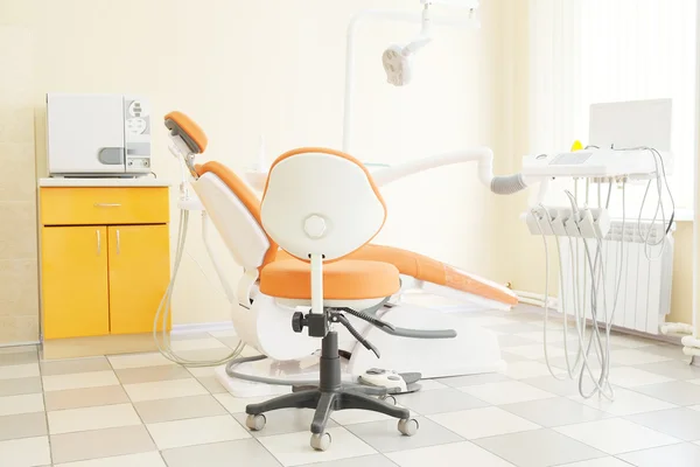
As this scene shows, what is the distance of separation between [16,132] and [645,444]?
3.43m

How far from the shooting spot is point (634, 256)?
170 inches

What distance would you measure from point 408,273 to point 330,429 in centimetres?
86

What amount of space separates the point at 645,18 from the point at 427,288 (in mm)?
2203

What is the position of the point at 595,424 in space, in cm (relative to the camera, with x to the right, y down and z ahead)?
(87, 68, 278)

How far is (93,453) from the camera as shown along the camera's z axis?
248 centimetres

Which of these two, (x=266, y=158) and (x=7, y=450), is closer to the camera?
(x=7, y=450)

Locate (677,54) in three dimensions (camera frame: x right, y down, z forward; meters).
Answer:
(1.77, -0.97, 4.22)

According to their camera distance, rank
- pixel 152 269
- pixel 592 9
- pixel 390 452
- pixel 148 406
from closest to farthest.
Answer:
pixel 390 452
pixel 148 406
pixel 152 269
pixel 592 9

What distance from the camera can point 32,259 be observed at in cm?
425

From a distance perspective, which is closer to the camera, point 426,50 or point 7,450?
point 7,450

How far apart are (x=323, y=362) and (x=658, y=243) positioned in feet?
7.10

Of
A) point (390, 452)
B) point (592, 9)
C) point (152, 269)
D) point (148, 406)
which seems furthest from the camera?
point (592, 9)

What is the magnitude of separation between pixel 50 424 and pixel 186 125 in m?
1.19

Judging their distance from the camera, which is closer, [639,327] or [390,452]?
[390,452]

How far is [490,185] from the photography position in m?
2.82

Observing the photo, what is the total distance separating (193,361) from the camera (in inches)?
150

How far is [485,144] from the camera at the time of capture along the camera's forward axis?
5473 millimetres

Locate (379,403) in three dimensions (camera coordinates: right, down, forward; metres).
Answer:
(0.10, 0.57, 2.62)

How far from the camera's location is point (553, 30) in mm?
5039

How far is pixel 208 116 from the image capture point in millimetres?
4617

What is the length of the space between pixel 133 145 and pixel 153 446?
1.94m

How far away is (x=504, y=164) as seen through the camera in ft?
18.1
